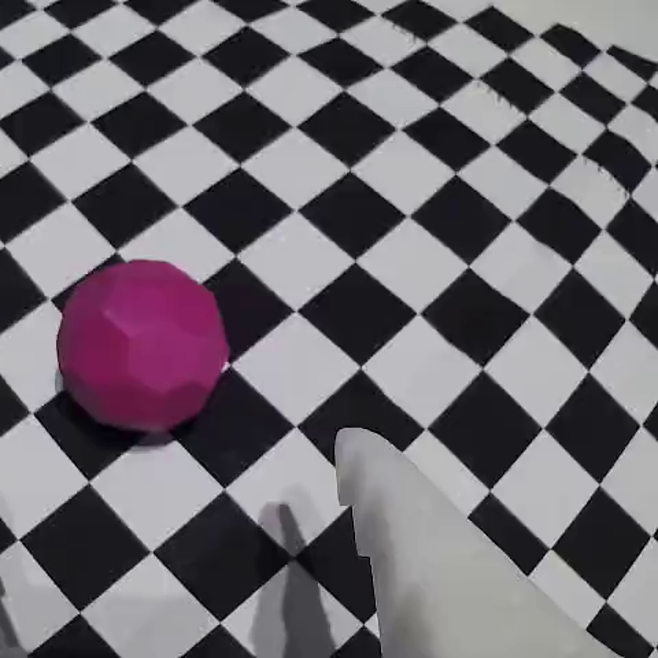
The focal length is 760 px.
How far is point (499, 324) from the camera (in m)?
0.17
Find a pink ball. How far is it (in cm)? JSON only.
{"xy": [141, 336], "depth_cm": 13.1}
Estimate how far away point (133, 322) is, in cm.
13.1
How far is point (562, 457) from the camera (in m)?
0.16
